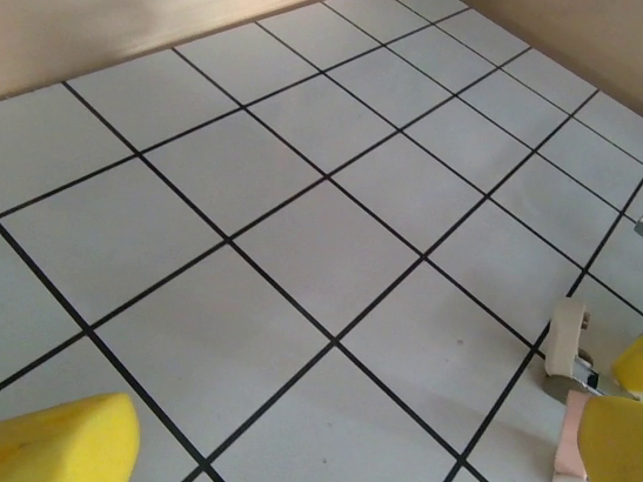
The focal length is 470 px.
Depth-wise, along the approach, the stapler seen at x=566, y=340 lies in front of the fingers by 15 centimeters.
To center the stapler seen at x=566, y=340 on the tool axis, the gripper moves 12 centimeters right and 9 centimeters down.
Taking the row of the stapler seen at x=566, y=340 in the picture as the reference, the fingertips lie below it.
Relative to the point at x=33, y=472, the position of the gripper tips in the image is higher.
